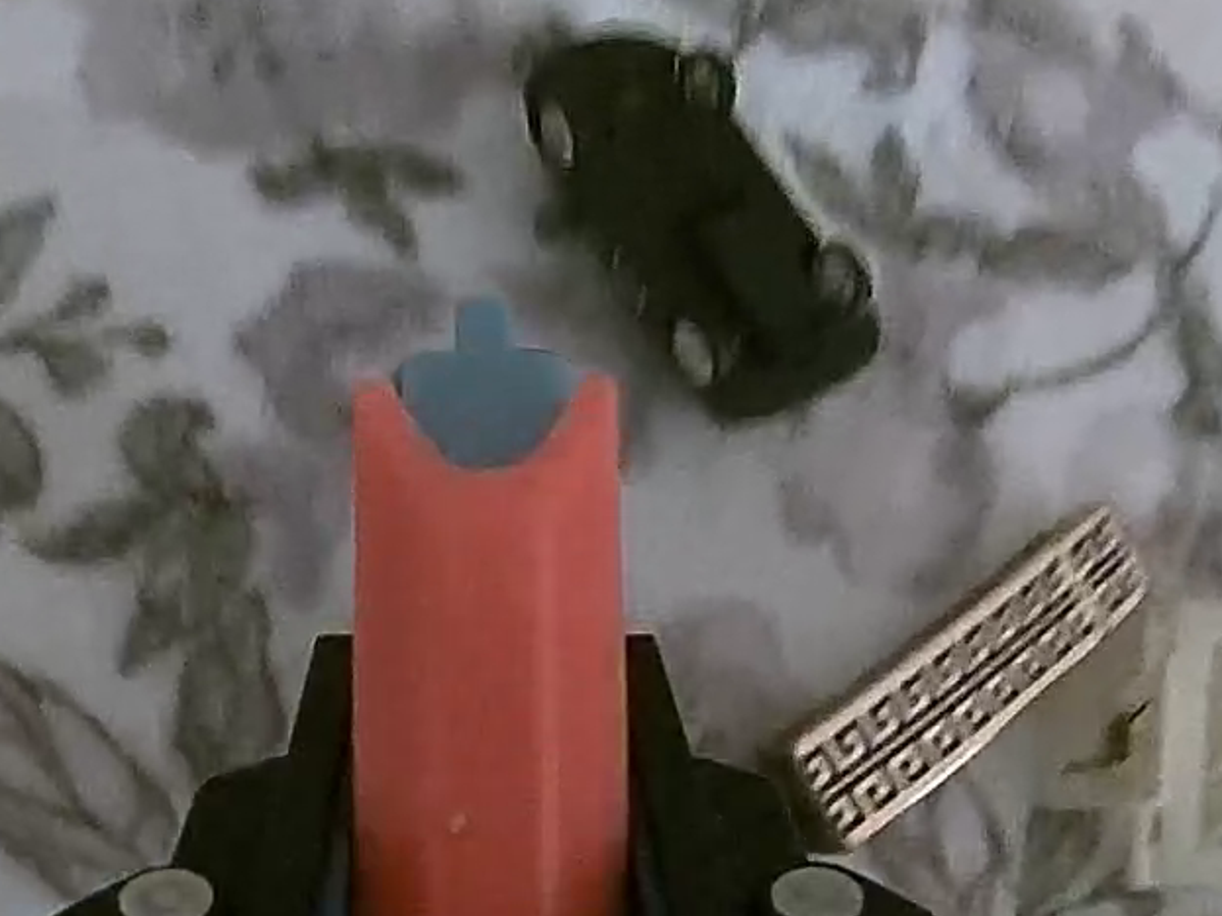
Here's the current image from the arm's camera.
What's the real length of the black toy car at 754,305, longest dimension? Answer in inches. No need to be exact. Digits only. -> 3
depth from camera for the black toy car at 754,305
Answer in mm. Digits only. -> 184
